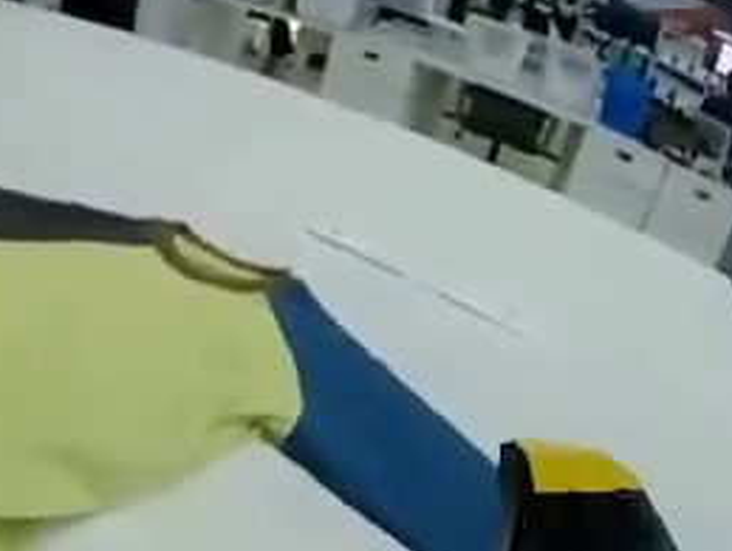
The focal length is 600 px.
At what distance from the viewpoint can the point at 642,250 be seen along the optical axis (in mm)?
1045

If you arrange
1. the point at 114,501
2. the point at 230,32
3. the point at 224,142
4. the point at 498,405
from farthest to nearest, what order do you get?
the point at 230,32 > the point at 224,142 > the point at 498,405 > the point at 114,501

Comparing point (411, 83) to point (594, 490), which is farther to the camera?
point (411, 83)

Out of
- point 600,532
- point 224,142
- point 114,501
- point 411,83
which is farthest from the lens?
point 411,83

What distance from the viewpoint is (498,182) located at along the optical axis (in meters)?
1.103

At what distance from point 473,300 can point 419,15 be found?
13.453 feet

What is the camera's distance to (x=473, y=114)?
3.291 m

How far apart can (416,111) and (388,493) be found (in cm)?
250.2

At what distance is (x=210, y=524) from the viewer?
330 mm

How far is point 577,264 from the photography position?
0.882 meters

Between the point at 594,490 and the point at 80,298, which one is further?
the point at 80,298

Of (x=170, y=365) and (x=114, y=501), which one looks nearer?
(x=114, y=501)

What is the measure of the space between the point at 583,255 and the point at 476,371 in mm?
449

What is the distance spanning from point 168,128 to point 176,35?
2.439 m

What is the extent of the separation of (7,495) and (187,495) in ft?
0.371

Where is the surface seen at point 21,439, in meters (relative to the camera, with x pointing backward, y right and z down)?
(-0.301, -0.192, 0.103)

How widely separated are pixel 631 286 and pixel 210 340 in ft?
2.249

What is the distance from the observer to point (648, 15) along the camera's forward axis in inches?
201.83

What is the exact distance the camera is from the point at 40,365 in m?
0.370

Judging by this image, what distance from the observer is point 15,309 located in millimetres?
402

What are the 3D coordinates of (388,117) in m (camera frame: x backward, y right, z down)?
(-2.562, 0.116, -0.673)

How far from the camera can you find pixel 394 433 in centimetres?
45.0

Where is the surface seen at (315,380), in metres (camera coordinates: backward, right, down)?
(-0.469, -0.037, 0.082)
